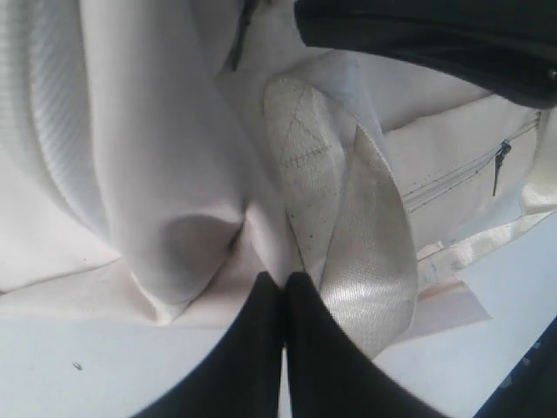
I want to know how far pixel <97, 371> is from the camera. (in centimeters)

Around 21.0 centimeters

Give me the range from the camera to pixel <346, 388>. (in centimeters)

Around 6.6 centimeters

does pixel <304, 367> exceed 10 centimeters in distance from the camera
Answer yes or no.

No

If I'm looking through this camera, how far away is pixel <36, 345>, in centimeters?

Around 19.8 centimeters

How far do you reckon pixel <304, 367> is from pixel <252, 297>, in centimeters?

Around 2.9 centimeters

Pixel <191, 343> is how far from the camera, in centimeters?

Around 23.0 centimeters

